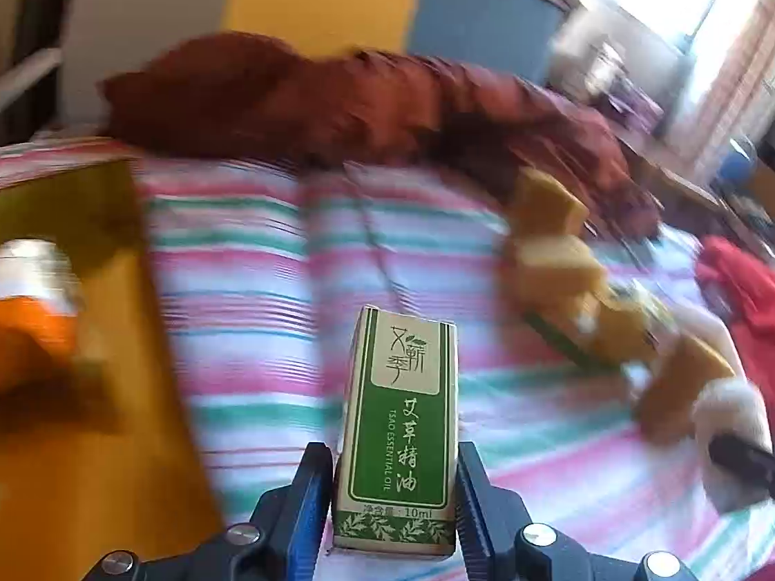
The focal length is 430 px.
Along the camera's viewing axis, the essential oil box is 10.8 centimetres out.
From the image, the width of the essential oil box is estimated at 3.0 centimetres.
